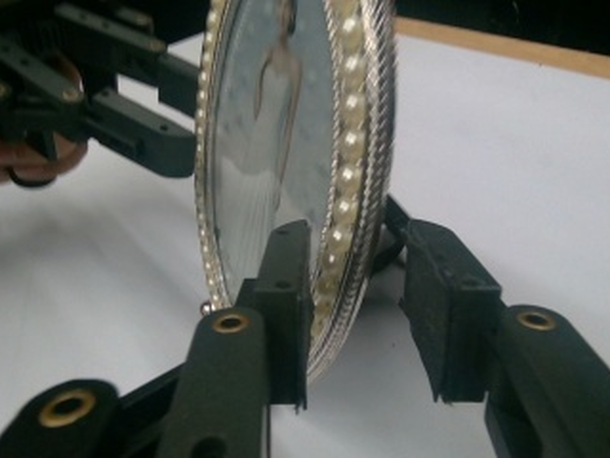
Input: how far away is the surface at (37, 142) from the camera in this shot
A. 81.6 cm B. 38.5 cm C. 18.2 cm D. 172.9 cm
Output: C. 18.2 cm
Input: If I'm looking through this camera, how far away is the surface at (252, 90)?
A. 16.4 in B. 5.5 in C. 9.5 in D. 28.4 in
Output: B. 5.5 in
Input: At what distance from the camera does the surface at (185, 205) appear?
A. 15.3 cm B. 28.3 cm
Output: B. 28.3 cm
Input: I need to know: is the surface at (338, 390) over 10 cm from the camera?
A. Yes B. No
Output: A. Yes
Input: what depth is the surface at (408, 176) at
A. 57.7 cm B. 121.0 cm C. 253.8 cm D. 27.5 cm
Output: D. 27.5 cm
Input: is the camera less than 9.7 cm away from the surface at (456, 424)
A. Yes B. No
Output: B. No
